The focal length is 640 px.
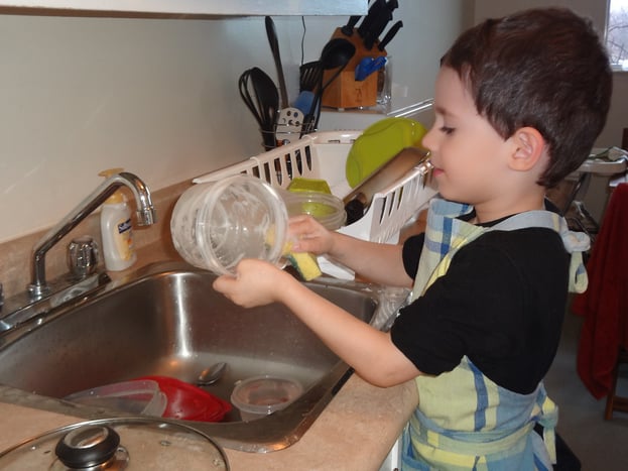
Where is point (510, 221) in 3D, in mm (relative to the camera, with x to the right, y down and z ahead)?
(254, -18, 832)

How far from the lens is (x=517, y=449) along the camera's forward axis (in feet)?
3.05

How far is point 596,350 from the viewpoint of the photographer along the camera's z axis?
2.46 meters

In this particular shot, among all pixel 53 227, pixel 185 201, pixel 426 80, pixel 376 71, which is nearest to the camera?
pixel 185 201

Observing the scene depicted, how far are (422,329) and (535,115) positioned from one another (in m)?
0.29

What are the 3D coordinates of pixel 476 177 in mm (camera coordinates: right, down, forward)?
(208, -75, 825)

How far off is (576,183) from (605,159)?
318 mm

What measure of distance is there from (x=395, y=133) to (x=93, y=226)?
789 millimetres

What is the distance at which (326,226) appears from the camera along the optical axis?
126 centimetres

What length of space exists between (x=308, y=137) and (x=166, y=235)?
464 millimetres

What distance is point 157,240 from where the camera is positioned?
145 centimetres

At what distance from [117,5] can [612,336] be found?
227 cm

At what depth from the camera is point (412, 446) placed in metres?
0.97

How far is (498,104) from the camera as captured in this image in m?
0.77

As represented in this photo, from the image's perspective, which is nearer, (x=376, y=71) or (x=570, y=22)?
(x=570, y=22)

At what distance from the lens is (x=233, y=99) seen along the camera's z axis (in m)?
1.70

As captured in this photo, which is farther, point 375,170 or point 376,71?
point 376,71

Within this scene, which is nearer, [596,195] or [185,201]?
[185,201]

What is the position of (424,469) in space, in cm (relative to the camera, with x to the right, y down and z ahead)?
(16, 34, 95)

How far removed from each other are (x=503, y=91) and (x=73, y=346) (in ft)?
2.67

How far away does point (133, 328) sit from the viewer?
1.22m

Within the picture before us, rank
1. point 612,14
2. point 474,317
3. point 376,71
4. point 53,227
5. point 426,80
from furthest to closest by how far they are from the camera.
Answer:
point 612,14, point 426,80, point 376,71, point 53,227, point 474,317

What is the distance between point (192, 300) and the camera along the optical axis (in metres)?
1.29
